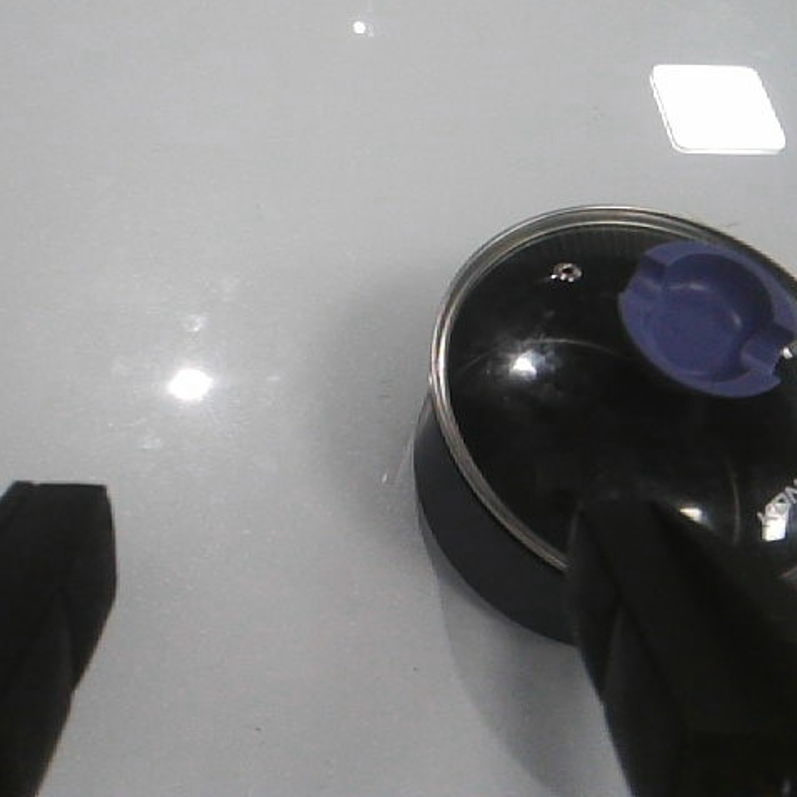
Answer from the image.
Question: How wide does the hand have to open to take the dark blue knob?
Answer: 56 millimetres

